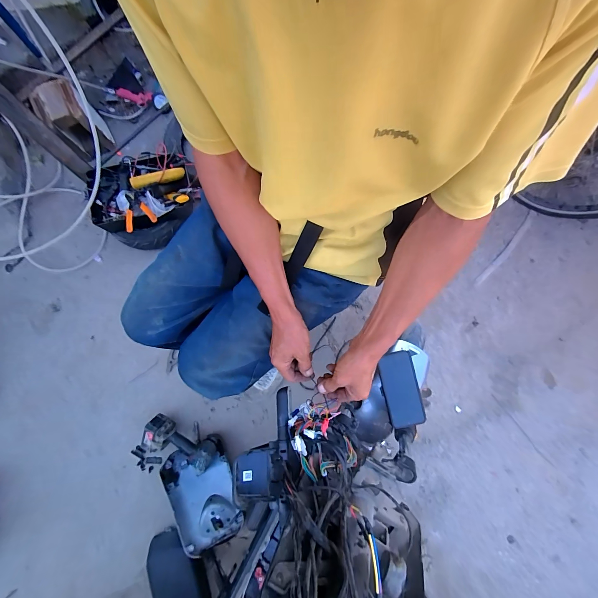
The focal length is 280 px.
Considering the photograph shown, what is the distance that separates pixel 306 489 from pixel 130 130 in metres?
1.365

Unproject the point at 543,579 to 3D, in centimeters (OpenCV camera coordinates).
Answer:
(77.7, 89.2, 90.1)

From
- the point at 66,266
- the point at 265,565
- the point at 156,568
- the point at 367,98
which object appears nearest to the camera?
the point at 367,98

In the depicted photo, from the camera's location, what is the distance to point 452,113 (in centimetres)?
21.8

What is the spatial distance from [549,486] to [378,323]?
41.27 inches

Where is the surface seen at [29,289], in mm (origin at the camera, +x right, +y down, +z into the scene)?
(-968, -34, 1015)

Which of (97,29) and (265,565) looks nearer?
(265,565)

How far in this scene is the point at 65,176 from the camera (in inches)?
42.94

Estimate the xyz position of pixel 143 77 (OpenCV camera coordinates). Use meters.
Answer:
(-0.645, -0.917, 1.174)

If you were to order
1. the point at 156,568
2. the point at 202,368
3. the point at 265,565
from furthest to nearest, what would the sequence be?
the point at 156,568 > the point at 265,565 > the point at 202,368

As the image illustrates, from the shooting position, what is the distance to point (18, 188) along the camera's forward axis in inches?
43.11

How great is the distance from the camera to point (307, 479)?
1.515 feet

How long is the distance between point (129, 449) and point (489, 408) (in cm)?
124.9

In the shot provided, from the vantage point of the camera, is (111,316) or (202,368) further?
(111,316)

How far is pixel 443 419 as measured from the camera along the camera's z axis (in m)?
1.013

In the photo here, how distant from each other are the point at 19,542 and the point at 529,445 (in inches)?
66.36

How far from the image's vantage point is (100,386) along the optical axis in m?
0.989

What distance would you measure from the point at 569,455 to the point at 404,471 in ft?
2.822

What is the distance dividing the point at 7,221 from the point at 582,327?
6.967ft

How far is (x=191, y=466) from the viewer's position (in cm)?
94.6

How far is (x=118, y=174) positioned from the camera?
974 millimetres

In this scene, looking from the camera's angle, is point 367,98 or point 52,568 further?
point 52,568

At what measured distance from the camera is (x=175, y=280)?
21.29 inches
